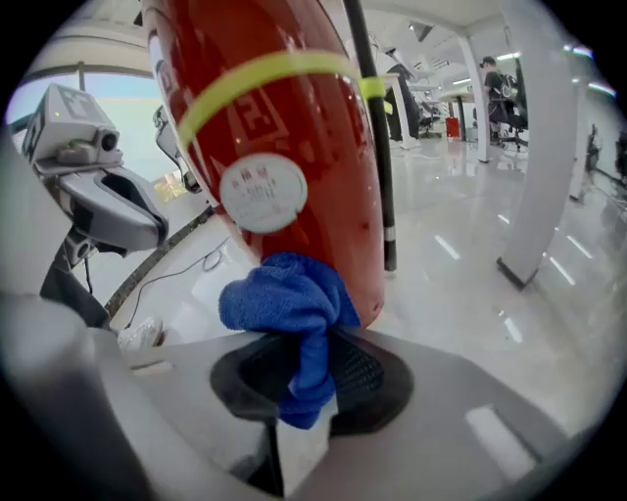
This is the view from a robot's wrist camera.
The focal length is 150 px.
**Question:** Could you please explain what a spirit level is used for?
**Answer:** A spirit level is used to check whether a surface is perfectly horizontal or vertical.

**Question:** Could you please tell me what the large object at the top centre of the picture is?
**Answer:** It appears to be a large, shiny red cylinder with a yellow band around it, resembling a fire extinguisher.

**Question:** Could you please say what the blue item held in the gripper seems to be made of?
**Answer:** Soft, fuzzy fabric

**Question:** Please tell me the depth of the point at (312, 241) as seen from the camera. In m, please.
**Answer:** 0.084

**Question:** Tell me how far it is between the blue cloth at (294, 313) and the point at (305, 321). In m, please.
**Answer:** 0.009

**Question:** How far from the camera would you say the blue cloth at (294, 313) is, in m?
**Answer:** 0.086

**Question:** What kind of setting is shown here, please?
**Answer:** A bright indoor workspace or lab

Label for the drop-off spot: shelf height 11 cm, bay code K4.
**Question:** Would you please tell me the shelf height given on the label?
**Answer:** 11 cm

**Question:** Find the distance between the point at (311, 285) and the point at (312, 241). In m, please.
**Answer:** 0.030

